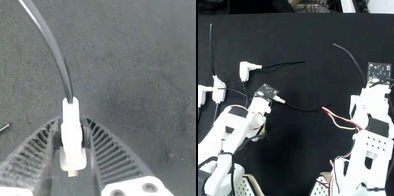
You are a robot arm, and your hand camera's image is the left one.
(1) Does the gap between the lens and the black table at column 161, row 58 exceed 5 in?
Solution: Yes.
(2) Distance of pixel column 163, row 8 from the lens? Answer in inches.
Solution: 10.2 in.
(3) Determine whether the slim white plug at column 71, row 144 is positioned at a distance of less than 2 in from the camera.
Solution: No.
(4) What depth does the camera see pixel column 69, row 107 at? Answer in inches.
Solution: 4.8 in.
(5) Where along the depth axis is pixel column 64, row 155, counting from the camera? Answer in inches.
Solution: 4.8 in.
